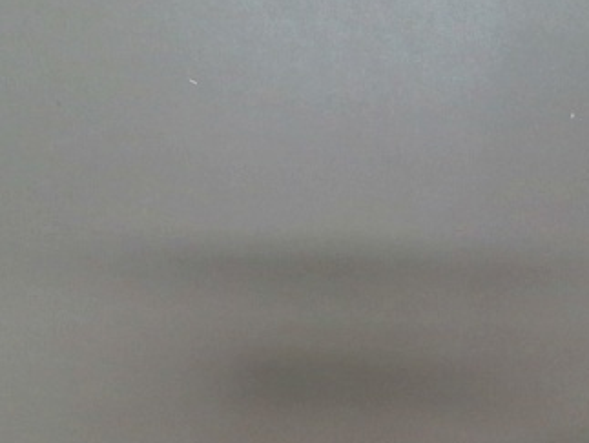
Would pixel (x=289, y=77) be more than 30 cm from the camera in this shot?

yes

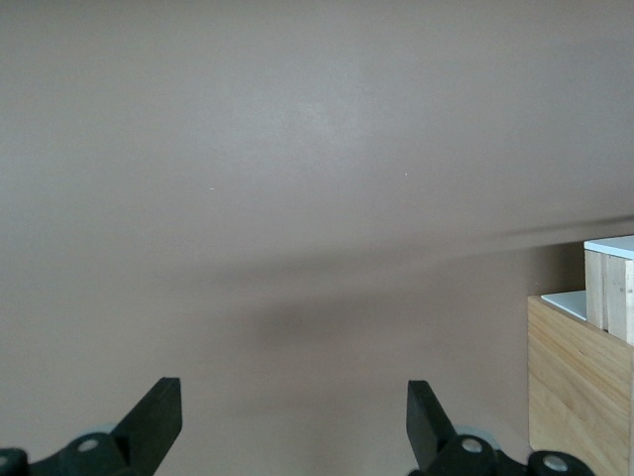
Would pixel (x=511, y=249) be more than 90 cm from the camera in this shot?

no

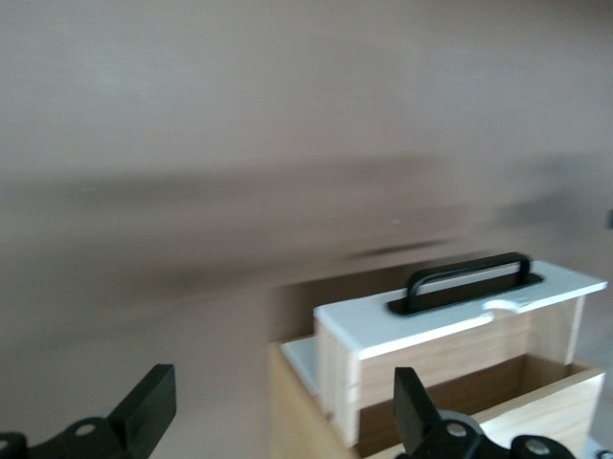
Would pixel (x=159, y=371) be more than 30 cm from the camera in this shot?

no

